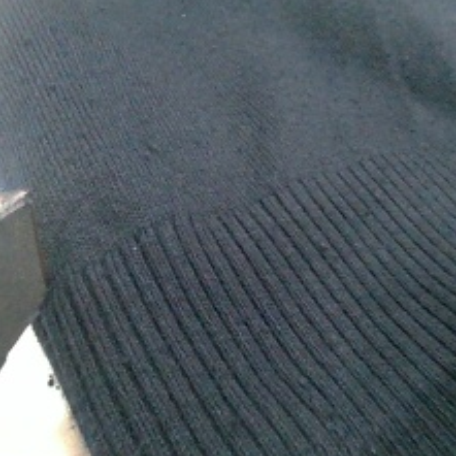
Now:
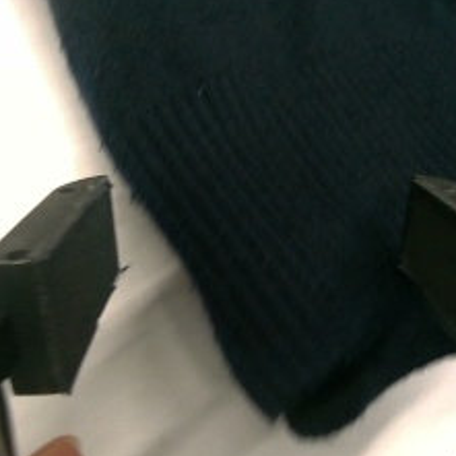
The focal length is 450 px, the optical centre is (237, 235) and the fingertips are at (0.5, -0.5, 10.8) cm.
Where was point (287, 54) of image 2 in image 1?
[248, 185]
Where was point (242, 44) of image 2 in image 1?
[193, 179]
